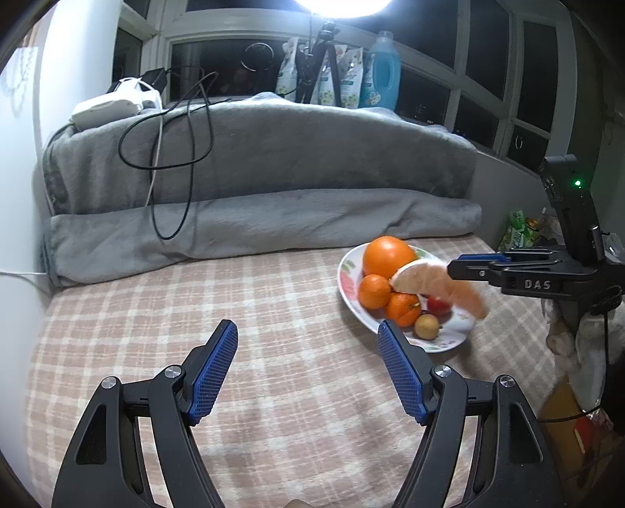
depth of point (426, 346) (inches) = 8.0
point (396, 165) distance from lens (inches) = 14.8
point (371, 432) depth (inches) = 6.2
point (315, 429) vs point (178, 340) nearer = point (315, 429)
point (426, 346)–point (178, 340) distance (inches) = 9.8
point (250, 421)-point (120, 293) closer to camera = point (250, 421)
